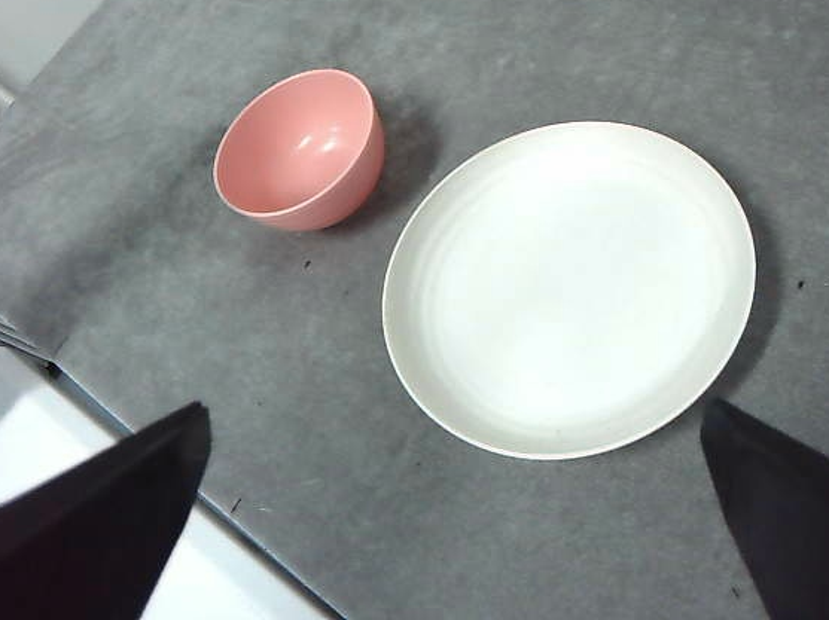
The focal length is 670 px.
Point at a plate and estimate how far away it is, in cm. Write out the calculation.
Pixel: (570, 286)
Edges: (383, 291), (753, 291)
Size in pixels = 753 - 383 = 370 px
Real size ≈ 19.8 cm
Distance from the camera = focal length · real size / size in pixels = 670 · 19.8 / 370 = 35.9 cm
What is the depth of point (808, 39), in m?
0.402
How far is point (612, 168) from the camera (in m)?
0.400
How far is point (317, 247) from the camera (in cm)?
46.5
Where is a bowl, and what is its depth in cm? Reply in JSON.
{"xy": [298, 149], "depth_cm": 50.0}
